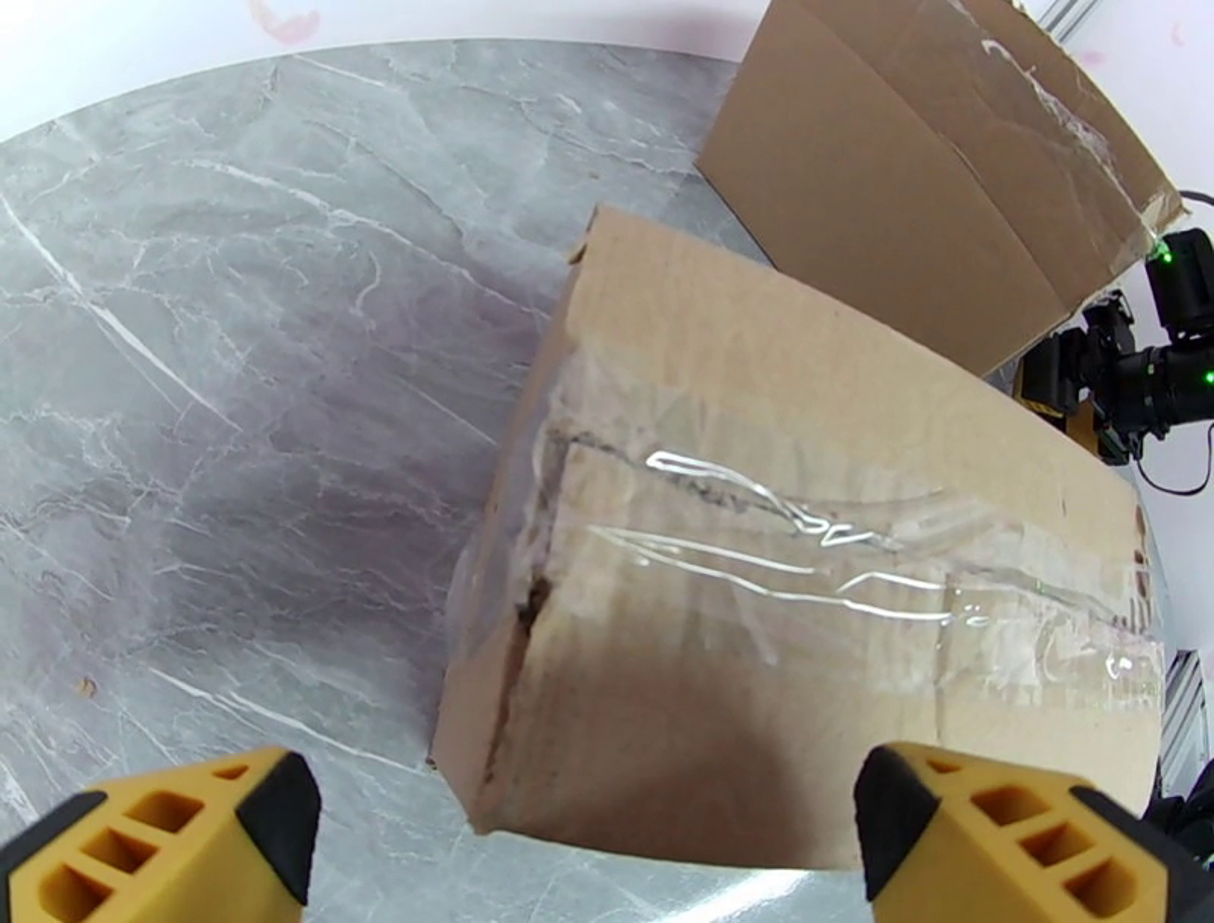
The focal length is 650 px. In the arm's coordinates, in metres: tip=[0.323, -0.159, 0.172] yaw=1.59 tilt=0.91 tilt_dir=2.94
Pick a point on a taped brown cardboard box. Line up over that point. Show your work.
Taped brown cardboard box: at (820, 577)
Going straight down, the gripper lands at: (601, 787)
Offset right in the picture ≈ 0.045 m
Offset up in the picture ≈ 0.037 m
Picture right, in the arm's axes = (cos(yaw), sin(yaw)) = (cos(1.59), sin(1.59)) = (-0.019, 1.000)
Picture up, in the arm's axes = (-sin(yaw), cos(yaw)) = (-1.000, -0.019)
Move = offset right · picture right + offset up · picture up = 0.045 · (-0.019, 1.000) + 0.037 · (-1.000, -0.019) = (-0.038, 0.044) m
Target = tip + move = (0.323, -0.159) + (-0.038, 0.044) = (0.285, -0.115) m
Length of the move = √((-0.038)² + 0.044²) = 0.058 m
Already lined up (within 0.02 m)? 0.058 ≥ 0.02, so no
